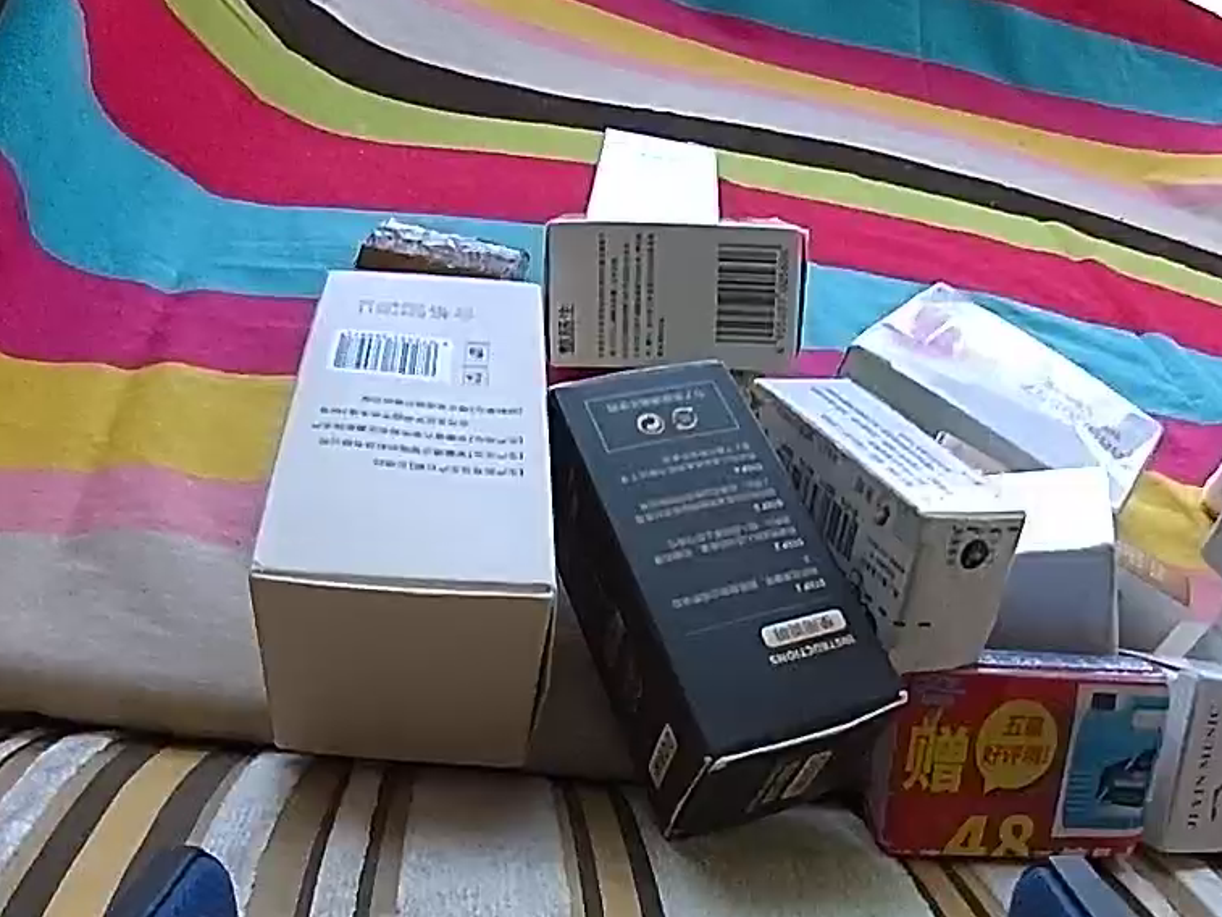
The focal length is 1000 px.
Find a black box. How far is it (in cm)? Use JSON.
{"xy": [748, 678], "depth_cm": 16.0}
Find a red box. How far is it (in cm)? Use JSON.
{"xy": [1017, 751], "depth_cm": 17.9}
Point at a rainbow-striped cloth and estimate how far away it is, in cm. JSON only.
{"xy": [291, 15], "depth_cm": 37.9}
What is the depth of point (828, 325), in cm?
33.3
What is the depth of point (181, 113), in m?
0.316
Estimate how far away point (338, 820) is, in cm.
16.2
